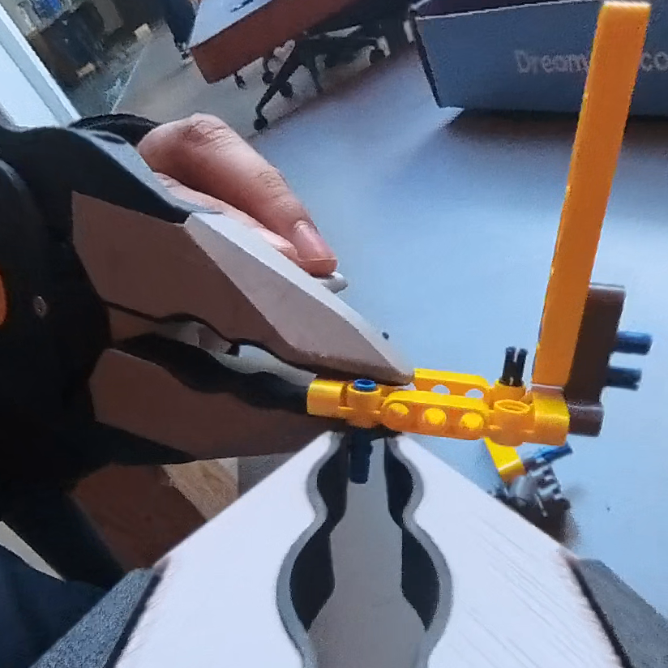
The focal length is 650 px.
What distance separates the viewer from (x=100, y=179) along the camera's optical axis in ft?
0.591

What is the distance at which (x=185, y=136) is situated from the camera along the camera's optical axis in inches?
8.94

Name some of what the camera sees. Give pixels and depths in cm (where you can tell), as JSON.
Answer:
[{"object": "small dark pin", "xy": [359, 459]}, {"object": "long yellow beam", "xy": [593, 190], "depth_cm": 13.7}, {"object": "small yellow brick assembly", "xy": [445, 410], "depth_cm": 13.5}]

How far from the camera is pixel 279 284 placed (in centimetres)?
15.7

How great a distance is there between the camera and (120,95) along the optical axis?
5.417 m

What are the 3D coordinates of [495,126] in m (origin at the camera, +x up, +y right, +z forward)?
(0.121, 0.104, 0.451)

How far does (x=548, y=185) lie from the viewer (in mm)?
364

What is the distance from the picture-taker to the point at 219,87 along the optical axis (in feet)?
14.136

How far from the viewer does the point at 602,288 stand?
143mm

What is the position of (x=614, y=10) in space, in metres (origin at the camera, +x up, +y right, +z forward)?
(0.055, 0.051, 0.134)

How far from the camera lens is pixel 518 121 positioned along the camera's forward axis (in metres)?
0.441
